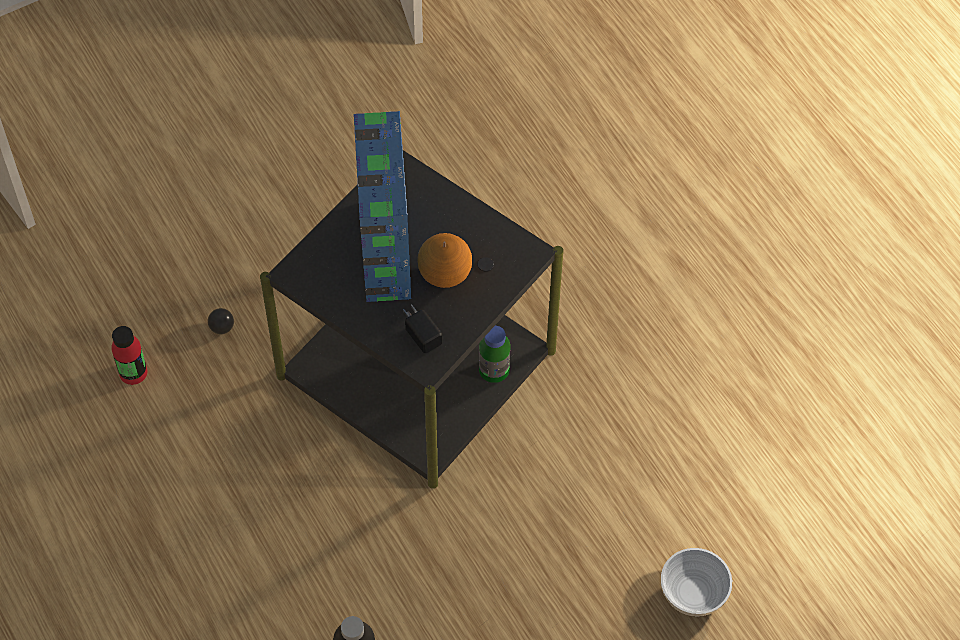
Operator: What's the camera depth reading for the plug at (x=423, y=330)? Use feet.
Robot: I'd say 8.6ft.
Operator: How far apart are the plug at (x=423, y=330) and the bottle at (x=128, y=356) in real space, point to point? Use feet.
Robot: Looks like 1.6ft.
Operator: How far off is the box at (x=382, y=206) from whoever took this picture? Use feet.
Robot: The box at (x=382, y=206) sits about 8.3ft away.
